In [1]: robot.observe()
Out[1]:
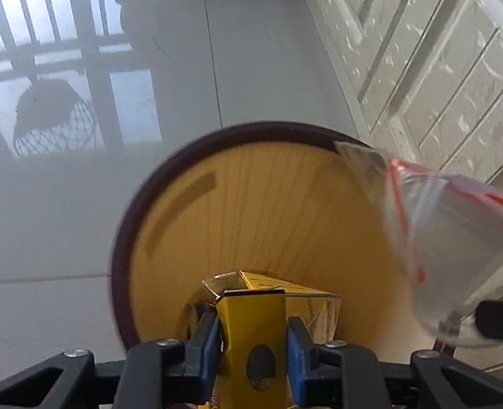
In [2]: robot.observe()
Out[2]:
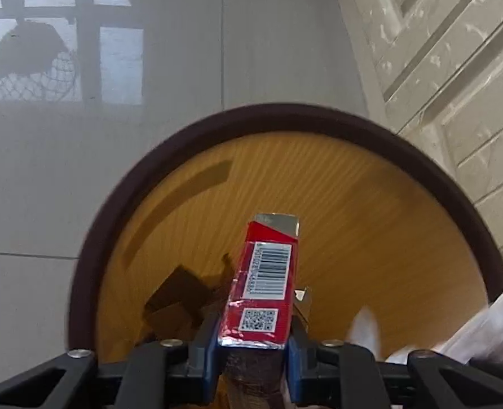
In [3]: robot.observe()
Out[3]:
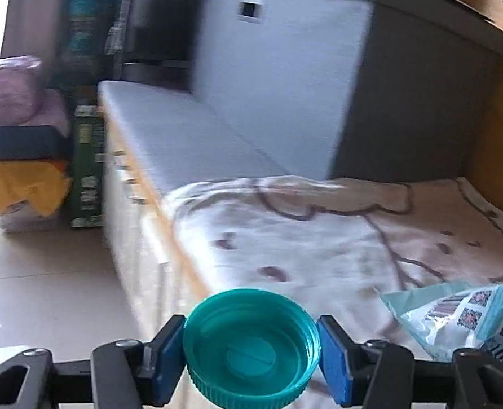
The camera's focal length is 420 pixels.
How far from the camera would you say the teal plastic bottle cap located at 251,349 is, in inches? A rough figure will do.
6 inches

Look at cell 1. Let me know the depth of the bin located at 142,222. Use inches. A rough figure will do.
11 inches

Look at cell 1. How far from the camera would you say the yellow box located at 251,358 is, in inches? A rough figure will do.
5 inches

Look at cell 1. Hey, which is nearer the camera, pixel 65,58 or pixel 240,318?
pixel 240,318

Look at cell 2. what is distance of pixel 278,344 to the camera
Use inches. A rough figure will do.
4 inches

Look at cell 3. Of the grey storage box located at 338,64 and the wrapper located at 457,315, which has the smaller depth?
the wrapper

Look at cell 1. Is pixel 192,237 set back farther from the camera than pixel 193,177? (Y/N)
Y

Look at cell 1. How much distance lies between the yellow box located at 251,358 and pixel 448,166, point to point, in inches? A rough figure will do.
14 inches

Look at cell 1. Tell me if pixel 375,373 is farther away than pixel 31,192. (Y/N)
N

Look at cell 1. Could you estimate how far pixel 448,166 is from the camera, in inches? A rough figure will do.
16 inches

